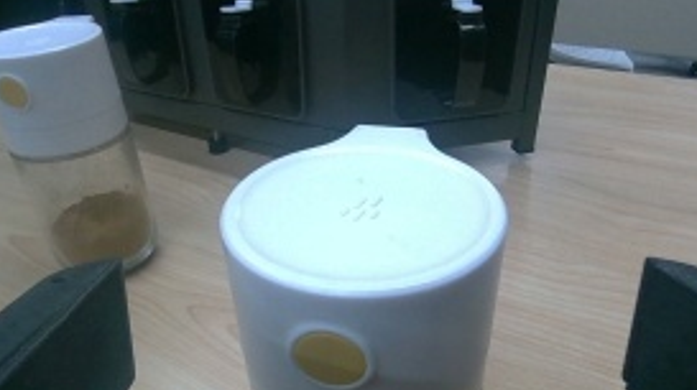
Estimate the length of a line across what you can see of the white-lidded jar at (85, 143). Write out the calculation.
Physical size ≈ 5.6 cm
Edges: (16, 165), (128, 130)
Size in pixels = √((128 - 16)² + (165 - 130)²) = 117 px
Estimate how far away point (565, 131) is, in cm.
45.3
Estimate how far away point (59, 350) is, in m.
0.072
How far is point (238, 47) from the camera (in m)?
0.358
